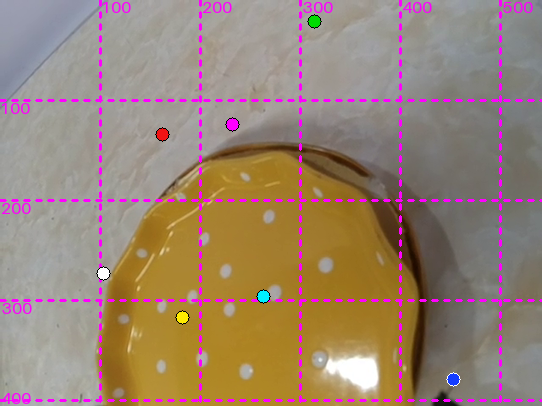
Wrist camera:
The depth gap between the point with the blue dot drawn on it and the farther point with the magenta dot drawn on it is 110 mm.
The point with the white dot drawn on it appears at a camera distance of 334 mm.
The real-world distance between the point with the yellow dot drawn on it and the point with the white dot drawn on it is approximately 126 mm.
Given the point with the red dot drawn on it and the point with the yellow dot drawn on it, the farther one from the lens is the point with the red dot drawn on it.
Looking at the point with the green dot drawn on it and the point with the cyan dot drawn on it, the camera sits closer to the point with the cyan dot drawn on it.
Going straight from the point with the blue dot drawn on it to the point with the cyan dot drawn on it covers 101 mm.
